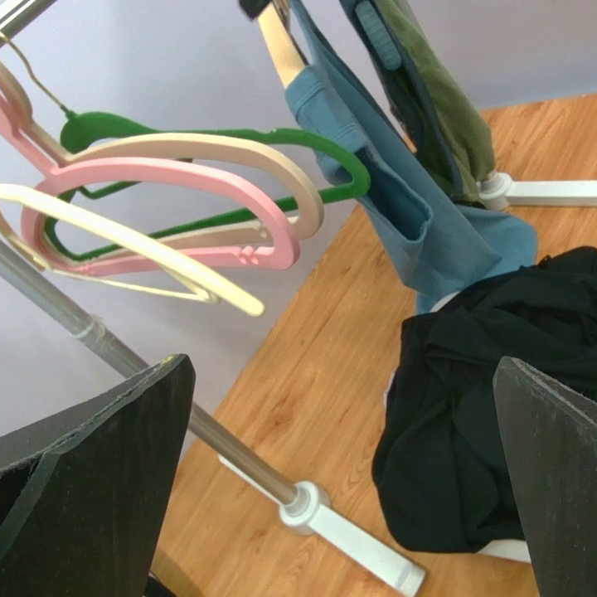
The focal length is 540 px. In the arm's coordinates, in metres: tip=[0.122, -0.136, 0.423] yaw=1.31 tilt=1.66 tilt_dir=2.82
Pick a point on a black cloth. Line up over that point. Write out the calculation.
Black cloth: pixel (572, 313)
Where the gripper would land: below the picture
Gap right in the picture ≈ 0.049 m
Gap up in the picture ≈ 0.225 m
Picture right, in the arm's axes = (cos(yaw), sin(yaw)) = (cos(1.31), sin(1.31)) = (0.258, 0.966)
Picture up, in the arm's axes = (-sin(yaw), cos(yaw)) = (-0.966, 0.258)
Move = gap right × picture right + gap up × picture up = 0.049 × (0.258, 0.966) + 0.225 × (-0.966, 0.258) = (-0.205, 0.105) m
New position = tip + move = (0.122, -0.136) + (-0.205, 0.105) = (-0.083, -0.031) m
Length of the move = √((-0.205)² + 0.105²) = 0.230 m
Lined up already (within 0.02 m)? 0.230 ≥ 0.02, so no
